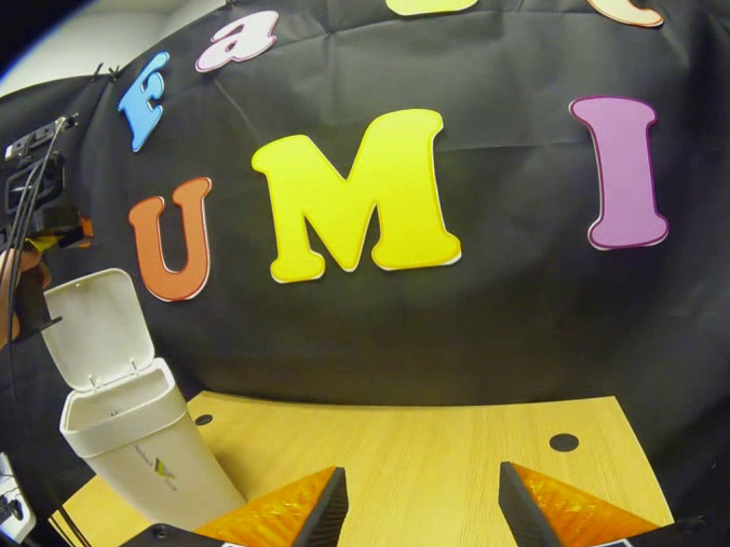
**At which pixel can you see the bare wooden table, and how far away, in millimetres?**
(422, 440), 564 mm

